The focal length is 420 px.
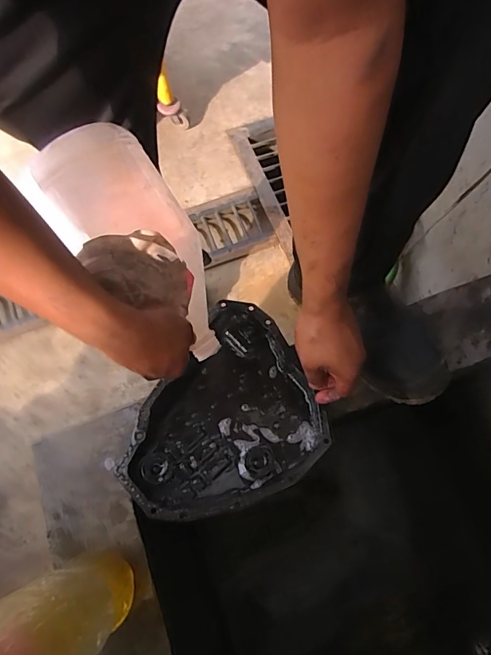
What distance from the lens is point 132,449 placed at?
0.547 meters

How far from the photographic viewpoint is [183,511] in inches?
20.22

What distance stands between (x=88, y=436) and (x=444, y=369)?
505mm

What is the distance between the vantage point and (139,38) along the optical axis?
458 mm

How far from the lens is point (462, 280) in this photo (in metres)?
0.853

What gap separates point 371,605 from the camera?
926 millimetres

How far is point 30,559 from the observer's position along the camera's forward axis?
98.2 cm

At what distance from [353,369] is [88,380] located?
0.884 m

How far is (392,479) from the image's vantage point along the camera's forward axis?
1079 mm

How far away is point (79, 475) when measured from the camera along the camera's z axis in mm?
583

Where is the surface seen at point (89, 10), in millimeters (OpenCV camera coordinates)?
(-150, -305, 415)

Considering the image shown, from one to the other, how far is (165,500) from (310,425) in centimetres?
22.1

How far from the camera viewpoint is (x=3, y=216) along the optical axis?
1.037 ft

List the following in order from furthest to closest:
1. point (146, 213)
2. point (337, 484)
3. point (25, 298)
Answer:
point (337, 484) > point (146, 213) > point (25, 298)

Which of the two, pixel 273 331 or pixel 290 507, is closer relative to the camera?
pixel 273 331

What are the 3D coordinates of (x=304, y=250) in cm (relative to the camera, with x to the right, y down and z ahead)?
(5.6, -7.4, 40.0)

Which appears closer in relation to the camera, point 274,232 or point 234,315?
point 234,315

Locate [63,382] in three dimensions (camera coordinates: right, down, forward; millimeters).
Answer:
(-502, 152, 1148)

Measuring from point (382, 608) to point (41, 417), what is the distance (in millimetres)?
967

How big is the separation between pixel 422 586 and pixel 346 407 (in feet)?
2.115

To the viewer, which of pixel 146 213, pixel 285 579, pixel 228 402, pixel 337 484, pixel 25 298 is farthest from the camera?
pixel 337 484

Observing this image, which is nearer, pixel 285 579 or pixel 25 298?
pixel 25 298

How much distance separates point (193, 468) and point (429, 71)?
502 millimetres
